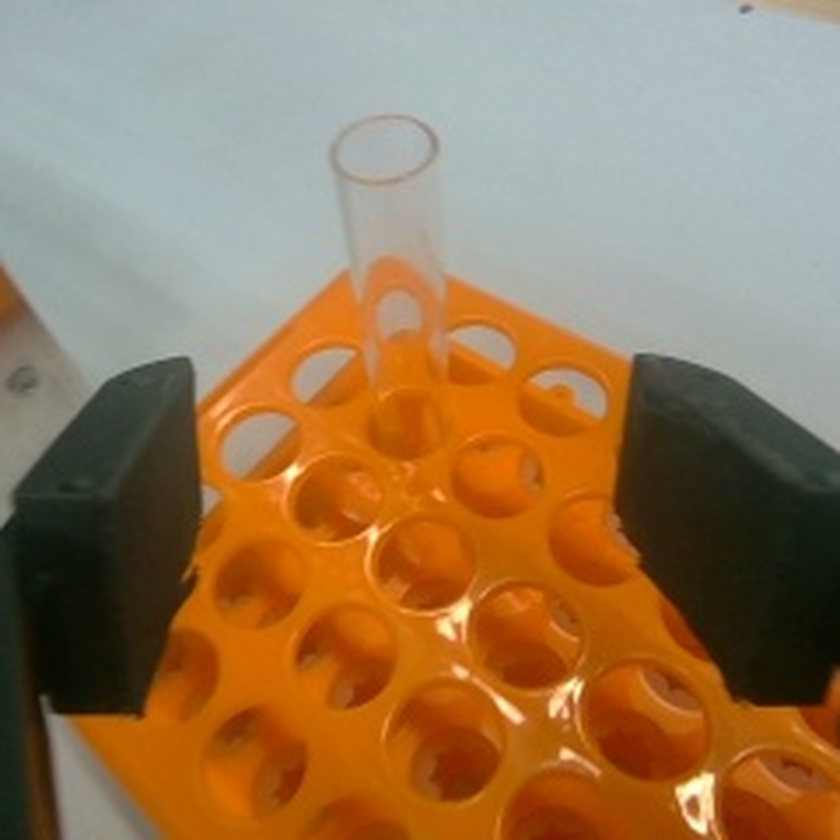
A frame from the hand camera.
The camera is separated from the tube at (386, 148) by 10.7 cm.
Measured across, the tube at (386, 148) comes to 1.5 cm.
